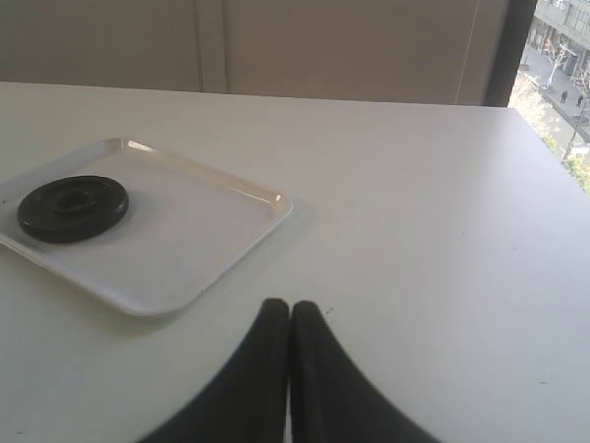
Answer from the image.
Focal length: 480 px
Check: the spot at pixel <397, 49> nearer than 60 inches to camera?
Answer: yes
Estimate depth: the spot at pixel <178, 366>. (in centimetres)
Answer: 29.7 centimetres
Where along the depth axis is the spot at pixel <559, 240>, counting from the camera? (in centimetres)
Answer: 39.3 centimetres
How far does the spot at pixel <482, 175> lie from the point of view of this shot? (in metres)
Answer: 0.477 metres
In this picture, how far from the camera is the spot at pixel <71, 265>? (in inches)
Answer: 14.6 inches
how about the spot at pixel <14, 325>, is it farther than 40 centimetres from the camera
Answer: no
